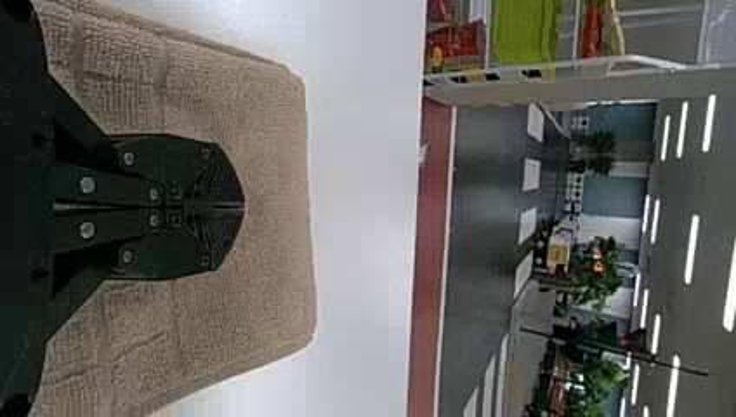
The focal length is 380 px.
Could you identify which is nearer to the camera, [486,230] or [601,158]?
[486,230]

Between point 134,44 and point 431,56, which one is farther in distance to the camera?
point 431,56

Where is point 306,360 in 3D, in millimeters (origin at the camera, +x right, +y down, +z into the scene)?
(-54, 134, 328)

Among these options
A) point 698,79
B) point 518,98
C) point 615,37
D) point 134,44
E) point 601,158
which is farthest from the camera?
point 601,158

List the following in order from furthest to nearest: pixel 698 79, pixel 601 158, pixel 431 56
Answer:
pixel 601 158, pixel 698 79, pixel 431 56

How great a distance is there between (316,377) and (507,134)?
5.08 m

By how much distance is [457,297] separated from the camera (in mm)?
3610

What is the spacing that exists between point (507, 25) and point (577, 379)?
9.79 m

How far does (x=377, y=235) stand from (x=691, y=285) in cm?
835.4

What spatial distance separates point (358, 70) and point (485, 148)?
3944 mm

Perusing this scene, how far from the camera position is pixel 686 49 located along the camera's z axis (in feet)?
5.13

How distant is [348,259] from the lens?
369 mm

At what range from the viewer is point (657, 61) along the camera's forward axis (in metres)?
1.17

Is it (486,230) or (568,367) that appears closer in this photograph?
(486,230)

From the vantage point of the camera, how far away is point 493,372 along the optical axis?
5.25m

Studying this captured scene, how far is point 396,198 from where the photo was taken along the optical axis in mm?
451

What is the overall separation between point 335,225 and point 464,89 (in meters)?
2.16

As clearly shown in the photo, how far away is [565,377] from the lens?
8765 mm

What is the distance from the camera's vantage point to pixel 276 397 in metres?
0.30

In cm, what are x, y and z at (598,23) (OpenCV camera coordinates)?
(72.5, -57.9, 117.4)

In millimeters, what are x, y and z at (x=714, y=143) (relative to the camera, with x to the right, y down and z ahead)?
(5745, -1058, 6179)

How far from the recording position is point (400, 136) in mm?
445

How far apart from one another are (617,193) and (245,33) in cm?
1205.7
